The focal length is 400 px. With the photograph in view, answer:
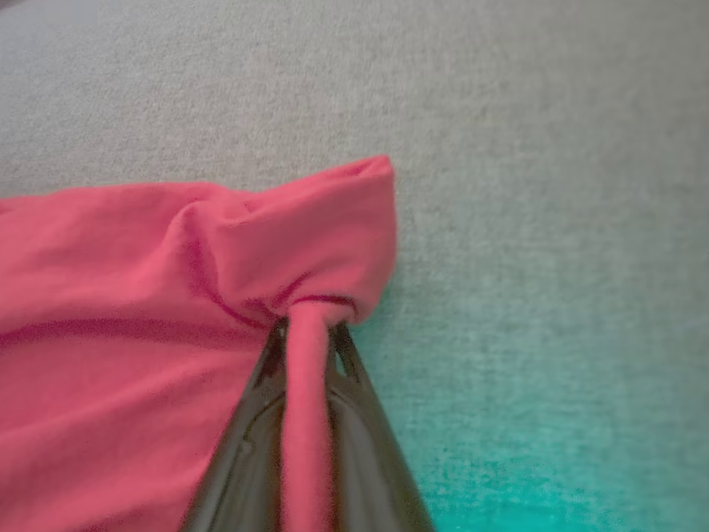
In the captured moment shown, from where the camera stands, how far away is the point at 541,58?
0.14 meters

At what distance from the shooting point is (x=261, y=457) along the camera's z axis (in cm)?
6.1

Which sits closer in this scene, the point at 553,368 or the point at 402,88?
the point at 553,368

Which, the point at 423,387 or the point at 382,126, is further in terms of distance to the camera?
the point at 382,126

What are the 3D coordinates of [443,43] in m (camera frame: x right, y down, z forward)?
(0.031, -0.079, 0.151)

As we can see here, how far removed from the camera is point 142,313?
0.312ft

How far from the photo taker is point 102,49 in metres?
0.21

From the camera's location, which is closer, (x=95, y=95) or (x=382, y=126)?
(x=382, y=126)

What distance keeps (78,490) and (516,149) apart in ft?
0.47

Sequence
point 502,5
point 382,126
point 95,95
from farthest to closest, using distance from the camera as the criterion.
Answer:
point 95,95 > point 502,5 > point 382,126

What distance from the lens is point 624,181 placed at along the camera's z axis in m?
0.11

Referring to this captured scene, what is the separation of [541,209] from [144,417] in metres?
0.11

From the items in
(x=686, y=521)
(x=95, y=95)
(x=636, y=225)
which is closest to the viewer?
(x=686, y=521)

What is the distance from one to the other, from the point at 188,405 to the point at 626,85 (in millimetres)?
151

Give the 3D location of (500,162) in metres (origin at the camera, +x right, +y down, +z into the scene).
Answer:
(0.041, -0.029, 0.120)

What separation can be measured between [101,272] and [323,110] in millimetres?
91

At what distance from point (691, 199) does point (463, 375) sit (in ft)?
0.24

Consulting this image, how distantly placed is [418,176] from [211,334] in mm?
74

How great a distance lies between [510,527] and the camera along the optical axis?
78mm

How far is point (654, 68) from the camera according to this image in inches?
5.10

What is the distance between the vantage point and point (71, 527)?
0.07m

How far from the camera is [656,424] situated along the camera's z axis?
86 millimetres

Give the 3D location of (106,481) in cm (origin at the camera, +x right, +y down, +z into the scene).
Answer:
(-5.6, 4.9, 8.0)
